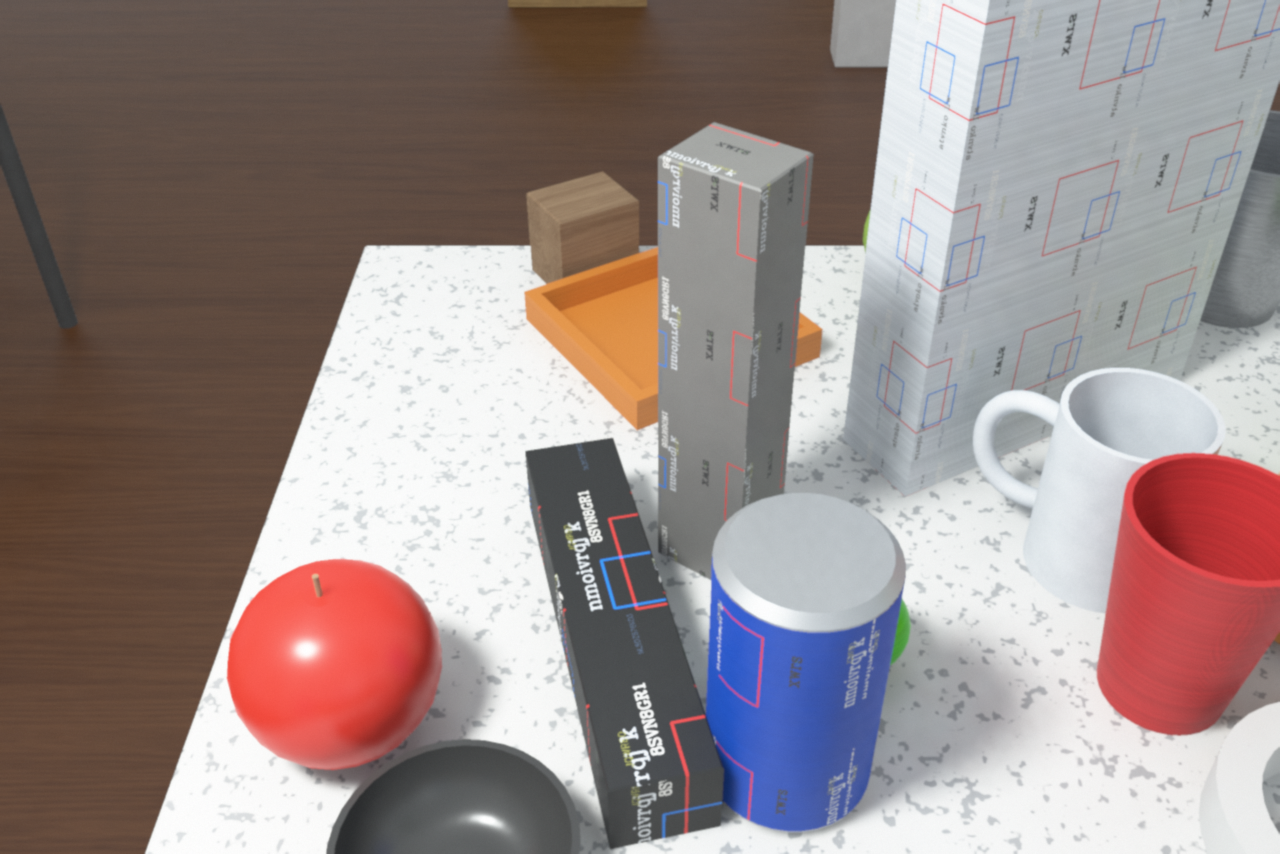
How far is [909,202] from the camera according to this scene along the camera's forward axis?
1.787ft

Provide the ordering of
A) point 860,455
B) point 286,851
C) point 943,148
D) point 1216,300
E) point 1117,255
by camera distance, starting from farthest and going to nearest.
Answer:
point 1216,300, point 860,455, point 1117,255, point 943,148, point 286,851

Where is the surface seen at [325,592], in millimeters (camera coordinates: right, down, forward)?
(-120, 63, 471)

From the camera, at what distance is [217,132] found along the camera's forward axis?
248.9 centimetres

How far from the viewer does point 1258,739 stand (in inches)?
18.82

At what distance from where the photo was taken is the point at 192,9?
3019 mm

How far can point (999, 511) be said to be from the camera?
615 millimetres

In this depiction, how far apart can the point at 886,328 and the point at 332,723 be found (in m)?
0.309

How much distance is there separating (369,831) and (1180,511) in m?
0.345

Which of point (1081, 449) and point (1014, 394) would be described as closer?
point (1081, 449)

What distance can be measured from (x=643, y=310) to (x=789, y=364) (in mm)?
243

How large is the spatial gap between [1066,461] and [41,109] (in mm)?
2588

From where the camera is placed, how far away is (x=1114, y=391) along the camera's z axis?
0.562m

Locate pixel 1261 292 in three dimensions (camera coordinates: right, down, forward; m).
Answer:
(0.360, -0.078, 0.717)

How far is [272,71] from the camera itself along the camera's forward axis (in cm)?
272.3

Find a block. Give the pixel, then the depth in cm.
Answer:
[581, 226], 73.9 cm

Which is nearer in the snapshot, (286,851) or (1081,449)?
(286,851)

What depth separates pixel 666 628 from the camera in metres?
0.506
